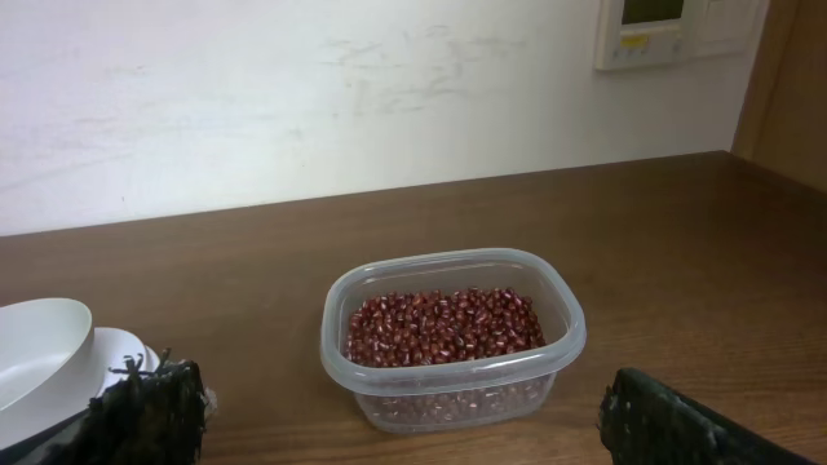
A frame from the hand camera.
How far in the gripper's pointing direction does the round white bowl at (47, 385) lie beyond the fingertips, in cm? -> 9.8
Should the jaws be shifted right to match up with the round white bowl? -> no
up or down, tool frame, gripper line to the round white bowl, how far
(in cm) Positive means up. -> -9.9
